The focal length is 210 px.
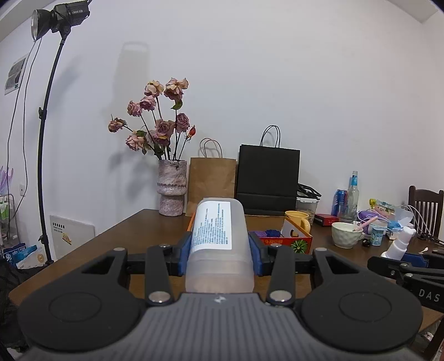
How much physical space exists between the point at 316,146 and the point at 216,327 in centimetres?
101.6

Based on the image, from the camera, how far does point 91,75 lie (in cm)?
93.7

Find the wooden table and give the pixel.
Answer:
(111,244)

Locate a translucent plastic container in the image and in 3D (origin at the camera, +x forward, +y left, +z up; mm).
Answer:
(219, 236), at (124, 1, -31)

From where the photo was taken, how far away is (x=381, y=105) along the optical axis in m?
0.86

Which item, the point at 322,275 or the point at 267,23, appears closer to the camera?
the point at 322,275

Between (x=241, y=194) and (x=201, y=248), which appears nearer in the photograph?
(x=201, y=248)

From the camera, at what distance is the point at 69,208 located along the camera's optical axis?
3.371 feet

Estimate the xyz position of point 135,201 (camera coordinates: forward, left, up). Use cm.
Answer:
(99.9, 43.6, -8.6)

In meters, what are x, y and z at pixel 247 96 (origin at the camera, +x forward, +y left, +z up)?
(0.914, -0.126, 0.420)

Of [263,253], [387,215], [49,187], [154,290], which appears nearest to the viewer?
[154,290]

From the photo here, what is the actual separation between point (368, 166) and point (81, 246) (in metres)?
1.29

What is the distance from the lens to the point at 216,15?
868 mm

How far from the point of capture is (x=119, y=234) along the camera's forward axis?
595 mm

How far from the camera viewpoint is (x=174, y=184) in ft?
2.80

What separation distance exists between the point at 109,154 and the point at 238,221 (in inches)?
41.37

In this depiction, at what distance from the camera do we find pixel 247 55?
89.0cm

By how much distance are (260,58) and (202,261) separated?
1.05 metres

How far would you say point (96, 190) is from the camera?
100.5cm
